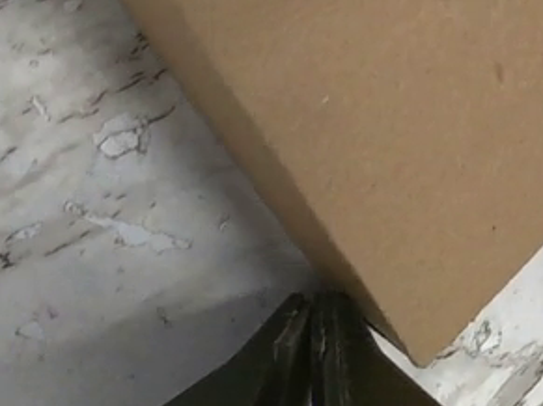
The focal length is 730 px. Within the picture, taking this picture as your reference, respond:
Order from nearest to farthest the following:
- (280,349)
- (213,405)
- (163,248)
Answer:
1. (213,405)
2. (280,349)
3. (163,248)

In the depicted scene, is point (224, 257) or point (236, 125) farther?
point (224, 257)

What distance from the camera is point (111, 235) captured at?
0.12 metres

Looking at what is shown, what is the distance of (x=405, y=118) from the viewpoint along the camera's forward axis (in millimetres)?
105

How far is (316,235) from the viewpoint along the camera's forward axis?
114 mm

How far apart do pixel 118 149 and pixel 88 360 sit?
38mm

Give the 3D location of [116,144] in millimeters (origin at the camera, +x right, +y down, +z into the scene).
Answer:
(-24, -9, 119)

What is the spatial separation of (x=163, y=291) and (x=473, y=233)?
56 mm

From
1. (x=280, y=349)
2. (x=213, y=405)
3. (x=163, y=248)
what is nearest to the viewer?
(x=213, y=405)

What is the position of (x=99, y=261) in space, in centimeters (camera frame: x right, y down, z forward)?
(-2.8, 1.0, 12.5)

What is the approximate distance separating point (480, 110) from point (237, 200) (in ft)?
0.15

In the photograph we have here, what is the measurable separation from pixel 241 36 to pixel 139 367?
7.2 cm

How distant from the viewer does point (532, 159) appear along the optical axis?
0.12 m

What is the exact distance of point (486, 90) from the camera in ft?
0.36

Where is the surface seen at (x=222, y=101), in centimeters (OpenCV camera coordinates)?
(-0.6, -1.4, 9.9)

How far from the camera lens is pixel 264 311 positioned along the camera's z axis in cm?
14.7

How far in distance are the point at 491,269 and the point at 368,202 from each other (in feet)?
0.11

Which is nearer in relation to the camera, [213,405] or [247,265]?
[213,405]

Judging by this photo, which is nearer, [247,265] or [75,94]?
[75,94]

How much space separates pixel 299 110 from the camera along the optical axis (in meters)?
0.10

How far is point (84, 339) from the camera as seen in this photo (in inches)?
5.06

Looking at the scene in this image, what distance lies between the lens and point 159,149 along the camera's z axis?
0.12 meters

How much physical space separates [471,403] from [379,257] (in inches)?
4.08
